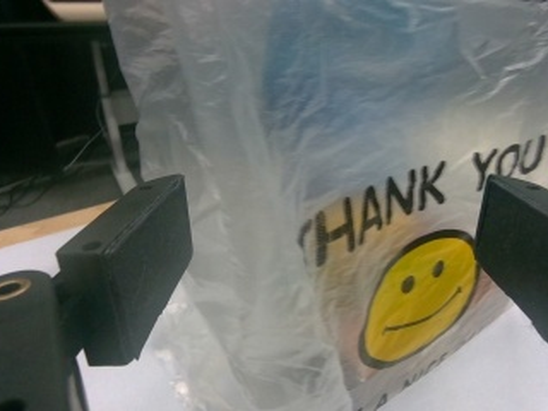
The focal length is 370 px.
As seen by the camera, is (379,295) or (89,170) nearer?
(379,295)

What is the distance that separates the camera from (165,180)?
3.98 inches

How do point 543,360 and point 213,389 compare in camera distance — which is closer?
point 213,389

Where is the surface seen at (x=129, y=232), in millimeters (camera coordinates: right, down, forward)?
(-28, 5, 77)

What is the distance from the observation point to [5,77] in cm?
137.1

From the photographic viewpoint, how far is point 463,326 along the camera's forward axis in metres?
0.283

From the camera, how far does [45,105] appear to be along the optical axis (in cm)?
144.5

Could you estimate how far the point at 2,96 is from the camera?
142.1 centimetres

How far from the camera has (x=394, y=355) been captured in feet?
0.786

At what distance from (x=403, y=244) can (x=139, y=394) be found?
0.213 m

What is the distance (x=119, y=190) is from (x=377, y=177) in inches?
66.38

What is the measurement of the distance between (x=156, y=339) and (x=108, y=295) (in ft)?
0.852

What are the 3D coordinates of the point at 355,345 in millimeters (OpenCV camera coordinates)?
(47, 81, 210)

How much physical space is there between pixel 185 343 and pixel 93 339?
0.236m

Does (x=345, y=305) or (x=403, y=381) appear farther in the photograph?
(x=403, y=381)

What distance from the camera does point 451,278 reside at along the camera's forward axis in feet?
0.785

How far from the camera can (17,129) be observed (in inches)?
59.03

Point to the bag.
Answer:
(358, 129)
